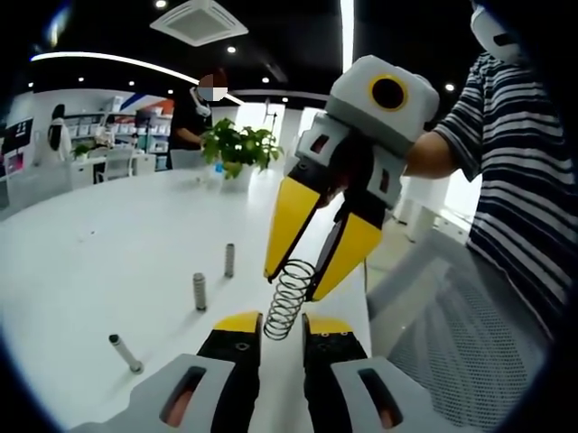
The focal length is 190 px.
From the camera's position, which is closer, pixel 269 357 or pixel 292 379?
pixel 292 379

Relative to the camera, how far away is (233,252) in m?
0.279

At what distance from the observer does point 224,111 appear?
4.788 meters

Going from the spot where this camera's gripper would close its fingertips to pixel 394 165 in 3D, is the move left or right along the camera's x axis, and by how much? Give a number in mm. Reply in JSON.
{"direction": "right", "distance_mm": 78}

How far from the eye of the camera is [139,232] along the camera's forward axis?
0.341 m

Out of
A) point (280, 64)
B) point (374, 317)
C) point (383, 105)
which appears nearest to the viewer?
point (383, 105)

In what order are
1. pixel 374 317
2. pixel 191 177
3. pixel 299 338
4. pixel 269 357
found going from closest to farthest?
pixel 269 357
pixel 299 338
pixel 374 317
pixel 191 177

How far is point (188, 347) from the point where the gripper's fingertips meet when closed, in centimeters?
13.9

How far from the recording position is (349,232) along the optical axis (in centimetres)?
8.8

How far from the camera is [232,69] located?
128.23 inches

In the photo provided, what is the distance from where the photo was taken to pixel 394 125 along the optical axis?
0.362ft

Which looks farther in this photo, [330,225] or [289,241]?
[330,225]

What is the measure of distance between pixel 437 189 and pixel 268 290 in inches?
193.36

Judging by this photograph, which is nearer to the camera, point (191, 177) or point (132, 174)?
point (191, 177)

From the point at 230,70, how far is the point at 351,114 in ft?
16.085

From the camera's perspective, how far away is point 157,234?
0.353 metres

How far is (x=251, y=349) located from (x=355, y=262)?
6.1cm

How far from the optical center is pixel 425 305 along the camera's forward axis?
0.208 metres

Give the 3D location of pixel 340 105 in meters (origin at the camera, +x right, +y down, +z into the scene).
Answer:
(0.040, -0.089, 0.121)

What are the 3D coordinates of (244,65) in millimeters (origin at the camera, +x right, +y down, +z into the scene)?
(-919, -3459, 3048)

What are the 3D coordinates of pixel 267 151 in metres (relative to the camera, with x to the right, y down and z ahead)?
(-0.086, -0.336, 0.843)

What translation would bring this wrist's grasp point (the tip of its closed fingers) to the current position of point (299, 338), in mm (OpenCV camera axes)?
(12, 82, 87)

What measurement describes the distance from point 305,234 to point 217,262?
257 mm

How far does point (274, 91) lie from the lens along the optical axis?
4.178 m

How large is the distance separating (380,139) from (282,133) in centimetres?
525.1

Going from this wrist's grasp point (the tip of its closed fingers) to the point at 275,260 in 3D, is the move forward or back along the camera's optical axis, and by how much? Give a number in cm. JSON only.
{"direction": "back", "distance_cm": 3.6}

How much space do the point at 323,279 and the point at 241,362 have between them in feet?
0.165
